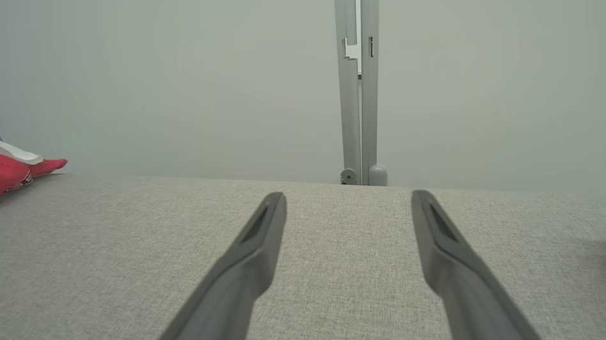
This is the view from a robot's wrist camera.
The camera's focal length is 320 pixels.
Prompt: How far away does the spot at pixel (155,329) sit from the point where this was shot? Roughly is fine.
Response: 20 cm.

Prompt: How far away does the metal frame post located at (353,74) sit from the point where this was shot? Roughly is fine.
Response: 49 cm.

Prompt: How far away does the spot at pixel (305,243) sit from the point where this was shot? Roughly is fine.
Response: 26 cm.

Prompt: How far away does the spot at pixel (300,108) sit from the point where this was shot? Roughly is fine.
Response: 55 cm.

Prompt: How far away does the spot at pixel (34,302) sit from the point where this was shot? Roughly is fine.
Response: 23 cm.

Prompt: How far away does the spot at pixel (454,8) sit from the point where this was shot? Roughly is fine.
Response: 42 cm.

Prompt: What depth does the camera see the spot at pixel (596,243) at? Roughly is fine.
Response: 22 cm.

